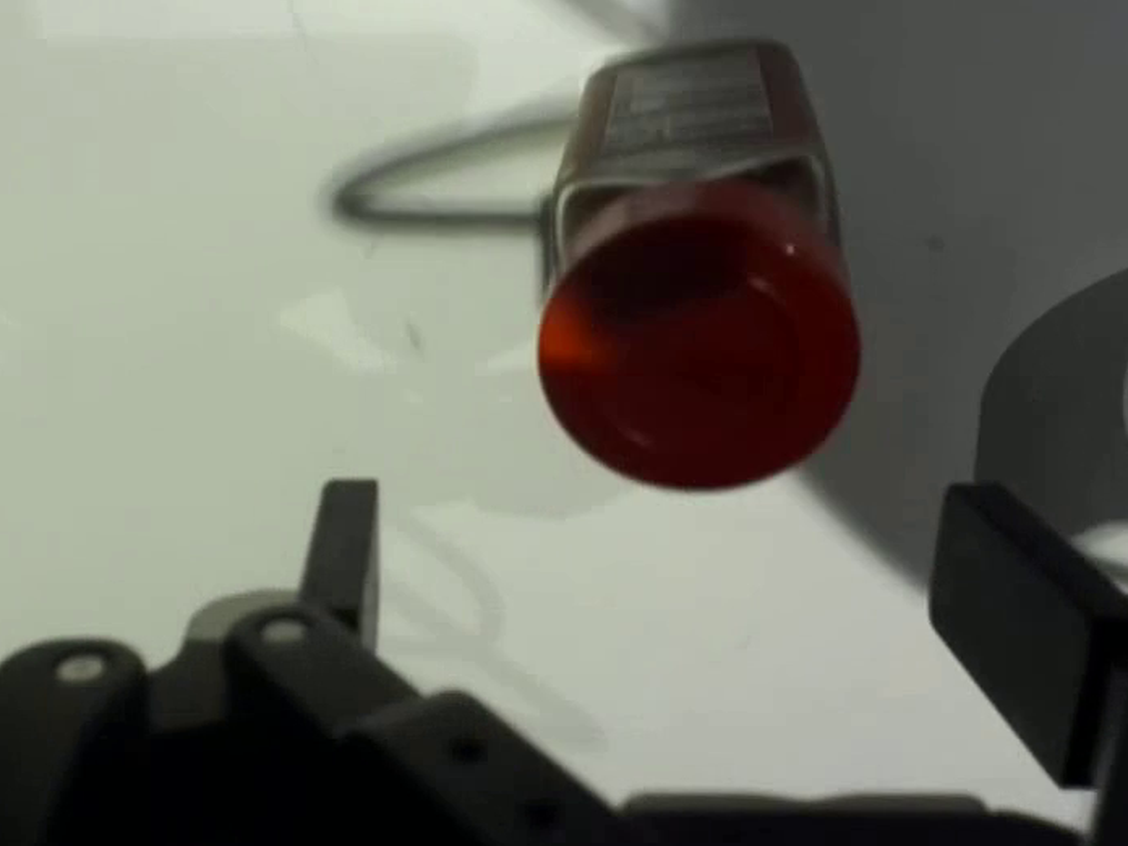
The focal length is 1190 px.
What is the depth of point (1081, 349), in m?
0.262
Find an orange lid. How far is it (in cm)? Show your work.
Pixel: (699, 336)
Edges: (538, 350), (855, 321)
Span in pixels = sqrt((855 - 538)^2 + (350 - 321)^2) = 318 px
Real span ≈ 4.2 cm
Distance = focal length * real span / span in pixels = 1190 * 4.2 / 318 = 15.7 cm
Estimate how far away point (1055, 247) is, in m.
0.252
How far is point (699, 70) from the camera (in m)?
0.228
